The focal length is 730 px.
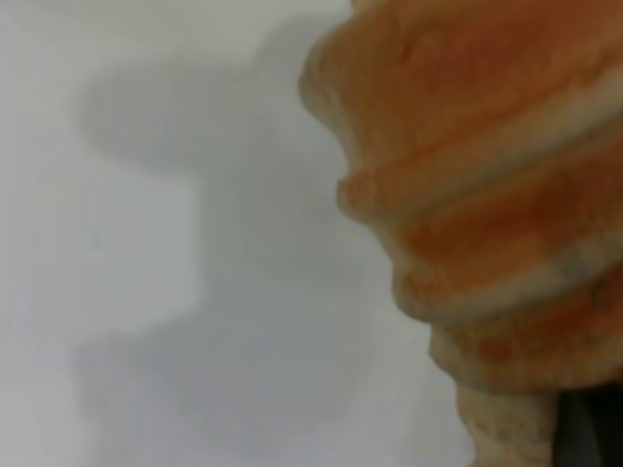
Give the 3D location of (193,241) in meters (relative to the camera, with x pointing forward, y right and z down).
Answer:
(0.193, -0.031, 0.002)

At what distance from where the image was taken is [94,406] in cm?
18.9

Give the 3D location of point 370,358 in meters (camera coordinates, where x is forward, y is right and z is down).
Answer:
(0.202, 0.016, 0.035)

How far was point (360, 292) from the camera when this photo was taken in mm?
202

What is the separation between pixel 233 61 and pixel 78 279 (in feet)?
0.225

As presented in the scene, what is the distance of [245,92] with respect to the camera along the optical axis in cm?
19.5

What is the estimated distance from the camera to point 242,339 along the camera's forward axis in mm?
195

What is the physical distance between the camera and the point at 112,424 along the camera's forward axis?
0.190m

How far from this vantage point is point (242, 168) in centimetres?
19.5

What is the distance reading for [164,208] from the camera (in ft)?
0.630

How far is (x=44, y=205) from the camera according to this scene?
0.188 m

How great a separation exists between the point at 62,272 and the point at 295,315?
0.060 metres

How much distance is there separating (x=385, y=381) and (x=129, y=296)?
0.237 ft

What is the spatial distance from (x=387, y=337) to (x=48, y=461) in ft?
0.304

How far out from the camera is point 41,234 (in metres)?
0.188

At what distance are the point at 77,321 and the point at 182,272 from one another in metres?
0.028

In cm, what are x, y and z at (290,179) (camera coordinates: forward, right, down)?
(19.8, -0.6, -1.5)

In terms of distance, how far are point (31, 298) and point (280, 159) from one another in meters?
0.072
